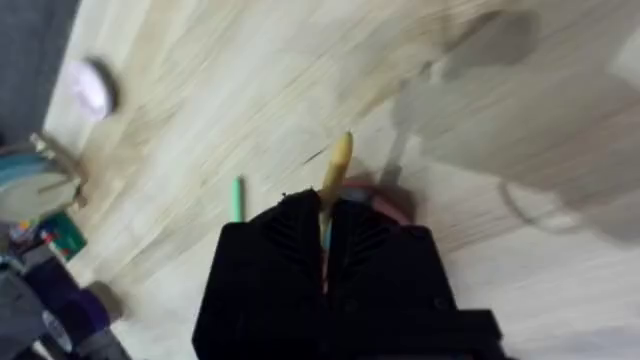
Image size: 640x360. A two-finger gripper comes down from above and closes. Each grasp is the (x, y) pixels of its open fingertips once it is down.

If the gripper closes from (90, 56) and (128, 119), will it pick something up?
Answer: No

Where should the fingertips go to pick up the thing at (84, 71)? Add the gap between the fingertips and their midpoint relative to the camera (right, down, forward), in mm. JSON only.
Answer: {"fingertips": [[83, 54], [110, 121]], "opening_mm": 90, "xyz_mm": [-303, -114, 487]}

